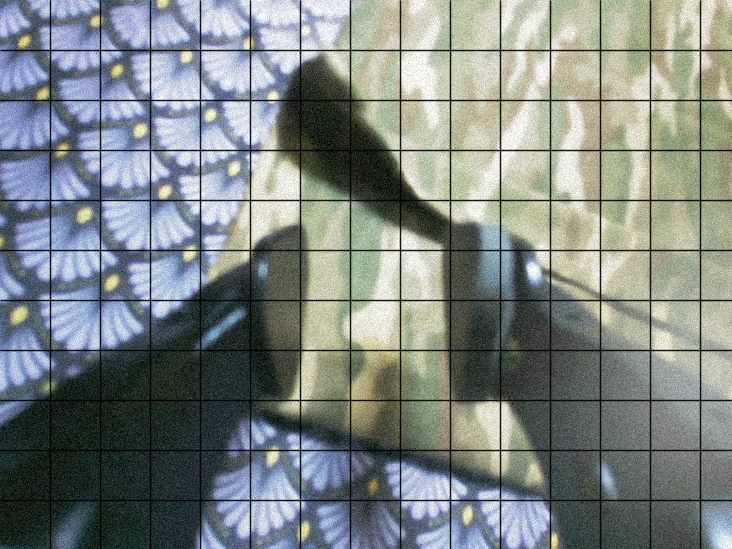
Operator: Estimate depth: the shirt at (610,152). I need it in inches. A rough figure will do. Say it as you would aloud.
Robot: eight inches
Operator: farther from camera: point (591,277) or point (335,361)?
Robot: point (591,277)
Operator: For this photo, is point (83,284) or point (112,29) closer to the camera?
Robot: point (83,284)
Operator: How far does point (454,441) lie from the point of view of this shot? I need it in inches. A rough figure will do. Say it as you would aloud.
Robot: six inches
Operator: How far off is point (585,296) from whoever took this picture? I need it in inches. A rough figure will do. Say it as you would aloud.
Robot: seven inches
